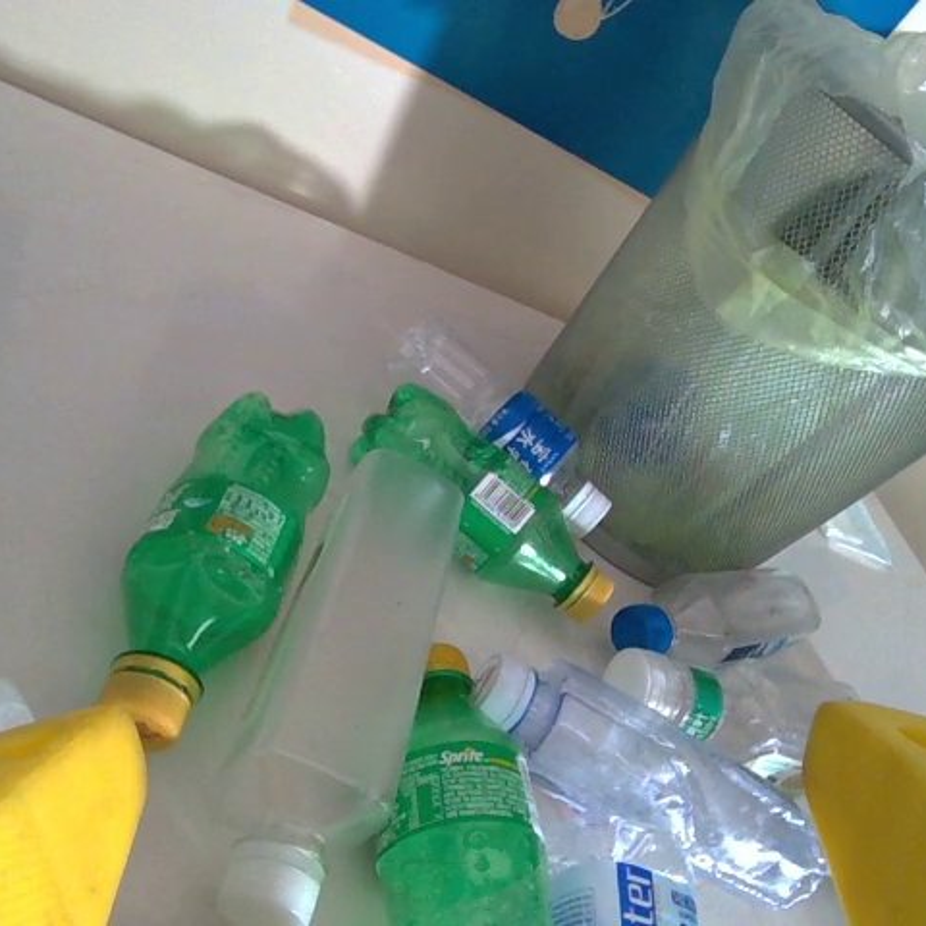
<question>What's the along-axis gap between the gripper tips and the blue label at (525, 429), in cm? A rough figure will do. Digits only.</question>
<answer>34</answer>
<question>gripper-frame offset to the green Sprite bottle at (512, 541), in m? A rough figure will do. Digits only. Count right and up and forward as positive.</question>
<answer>[0.02, -0.13, 0.26]</answer>
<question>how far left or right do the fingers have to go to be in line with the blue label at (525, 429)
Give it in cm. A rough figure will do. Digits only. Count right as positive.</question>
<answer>3</answer>
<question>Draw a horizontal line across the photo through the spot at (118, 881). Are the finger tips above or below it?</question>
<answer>above</answer>
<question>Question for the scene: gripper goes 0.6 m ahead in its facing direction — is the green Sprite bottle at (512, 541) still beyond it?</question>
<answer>no</answer>
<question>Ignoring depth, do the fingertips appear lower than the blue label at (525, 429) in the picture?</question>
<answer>yes</answer>
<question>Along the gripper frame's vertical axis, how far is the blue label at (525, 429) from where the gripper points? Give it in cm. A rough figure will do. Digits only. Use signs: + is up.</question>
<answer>-10</answer>
